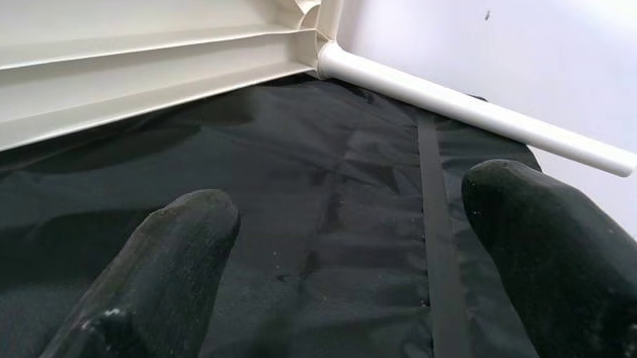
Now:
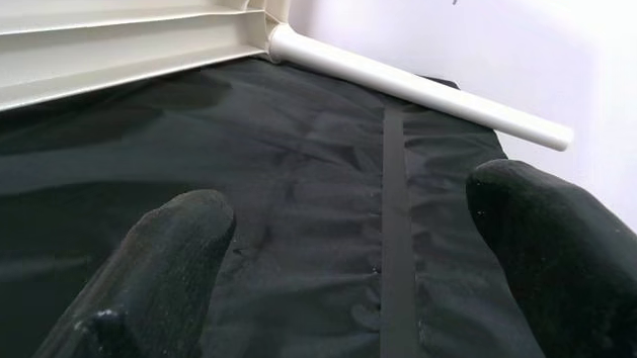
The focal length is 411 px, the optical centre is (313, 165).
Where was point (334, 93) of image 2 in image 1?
[368, 110]
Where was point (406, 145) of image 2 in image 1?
[444, 166]
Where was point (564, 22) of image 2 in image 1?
[605, 37]
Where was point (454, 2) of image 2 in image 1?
[486, 18]
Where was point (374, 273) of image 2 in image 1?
[422, 306]
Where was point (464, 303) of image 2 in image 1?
[519, 342]
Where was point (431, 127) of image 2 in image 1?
[469, 147]
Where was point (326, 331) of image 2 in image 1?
out of view
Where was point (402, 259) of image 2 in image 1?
[450, 291]
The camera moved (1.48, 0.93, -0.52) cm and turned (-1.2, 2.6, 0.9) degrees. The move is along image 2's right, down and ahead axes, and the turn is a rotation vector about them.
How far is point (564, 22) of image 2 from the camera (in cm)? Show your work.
Same point in image 1: (605, 37)
Lens distortion: small
Without the rotation = (605, 37) rotated by (1.2, -2.6, -0.9) degrees = (578, 27)
Parallax in x = 578 − 564 = 14 px
Pixels from centre = 578 − 313 = 265 px
Depth = (focal length × move right − pixels from centre × move ahead) / parallax = (411 × 1.48 − 265 × (-0.52)) / 14 = (608.28 − (-137.8)) / 14 = 746.08 / 14 = 53.3 cm
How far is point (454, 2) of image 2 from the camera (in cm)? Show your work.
Same point in image 1: (486, 18)
Lens distortion: small
Without the rotation = (486, 18) rotated by (1.2, -2.6, -0.9) degrees = (463, 8)
Parallax in x = 463 − 454 = 9 px, too small to triangulate
Depth ≈ 54.1 cm
